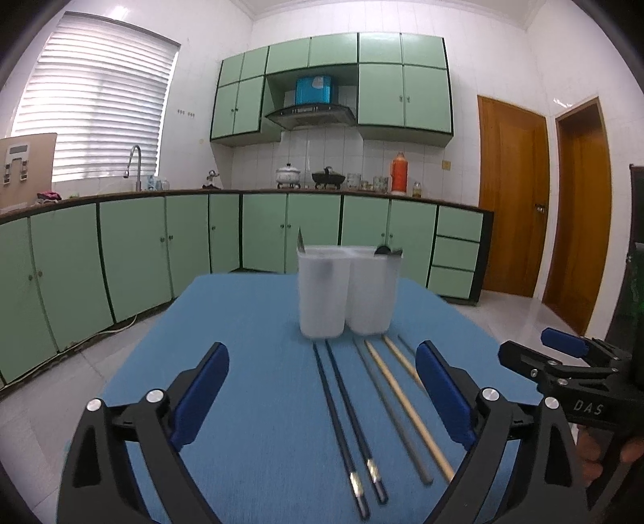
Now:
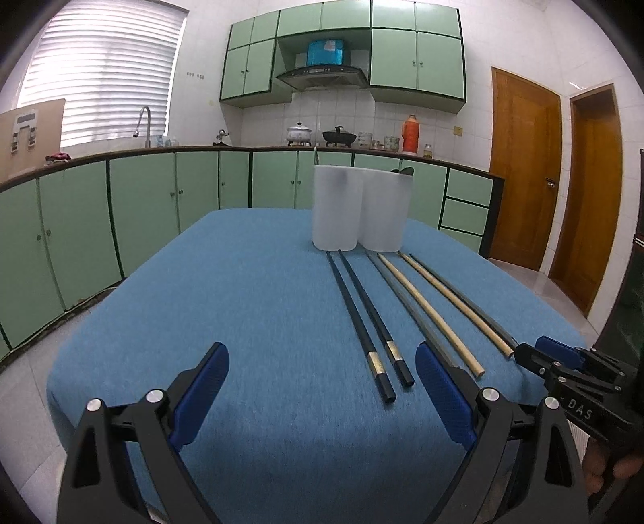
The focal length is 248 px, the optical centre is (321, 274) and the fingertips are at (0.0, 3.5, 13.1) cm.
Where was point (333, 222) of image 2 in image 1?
[319, 310]
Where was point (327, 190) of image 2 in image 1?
[312, 280]
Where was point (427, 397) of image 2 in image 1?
[399, 510]
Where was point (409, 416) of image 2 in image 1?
out of view
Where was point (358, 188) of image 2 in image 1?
[345, 276]
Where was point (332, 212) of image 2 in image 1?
[317, 303]
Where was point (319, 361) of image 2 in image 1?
[302, 479]
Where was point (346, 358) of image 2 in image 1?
[328, 475]
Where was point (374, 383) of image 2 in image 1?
[353, 501]
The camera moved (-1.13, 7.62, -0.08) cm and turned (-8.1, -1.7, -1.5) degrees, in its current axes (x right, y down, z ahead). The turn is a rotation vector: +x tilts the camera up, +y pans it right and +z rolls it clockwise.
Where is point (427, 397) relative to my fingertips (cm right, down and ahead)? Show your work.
Match in image 1: (399, 510)
Lens distortion: too large to triangulate
Estimated depth ≈ 13.3 cm
Right of the camera ≈ 6.7 cm
Down from the camera ≈ 7.8 cm
Offset = (right, down, depth) − fingertips = (6.7, 7.8, 13.3) − (0.0, 3.5, 13.1) = (6.7, 4.3, 0.2) cm
Between the fingers? no
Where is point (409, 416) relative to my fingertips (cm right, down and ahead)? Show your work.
Match in image 1: out of view, so can't triangulate
Estimated depth ≈ 12.0 cm
Right of the camera ≈ 5.1 cm
Down from the camera ≈ 8.3 cm
Offset = (right, down, depth) − fingertips = (5.1, 8.3, 12.0) − (0.0, 3.5, 13.1) = (5.1, 4.8, -1.1) cm
Between the fingers? no
